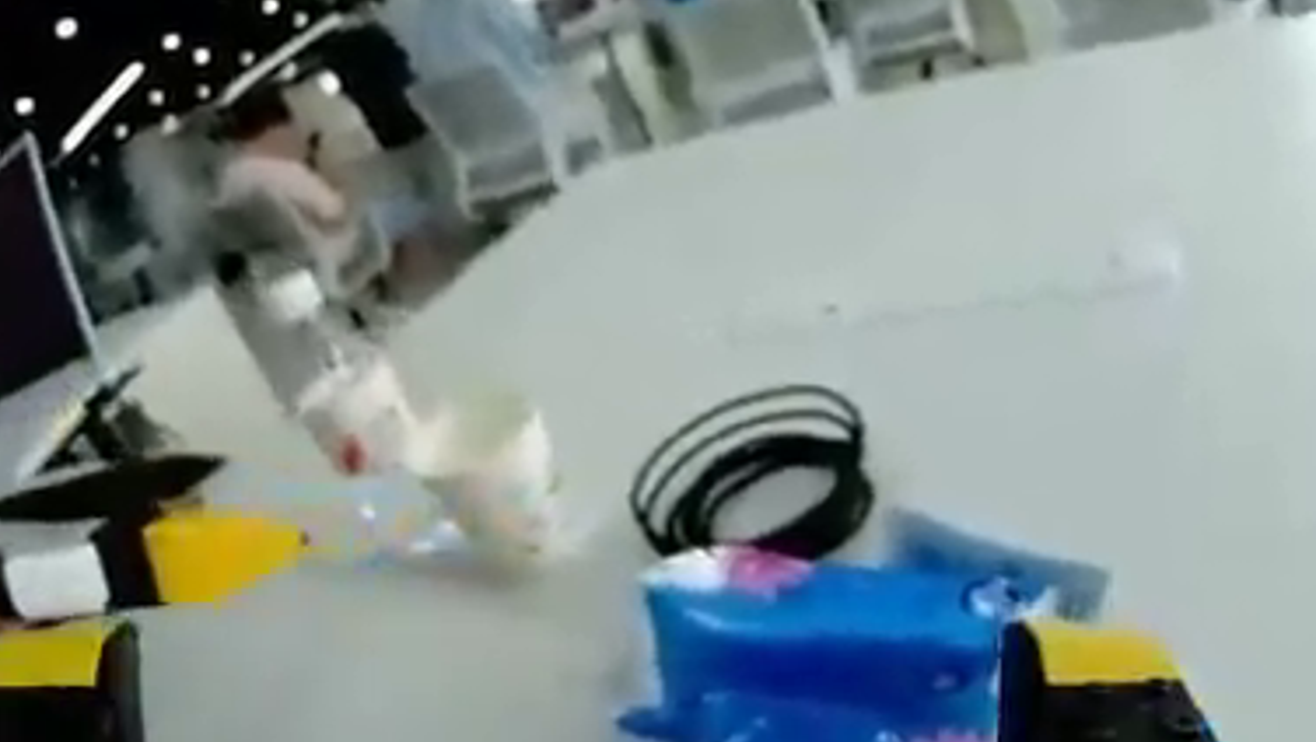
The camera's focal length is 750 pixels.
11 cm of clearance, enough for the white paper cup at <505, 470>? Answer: yes
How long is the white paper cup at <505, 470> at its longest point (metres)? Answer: I make the white paper cup at <505, 470> about 0.092 m.
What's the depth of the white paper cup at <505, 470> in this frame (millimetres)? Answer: I'd say 335 mm.
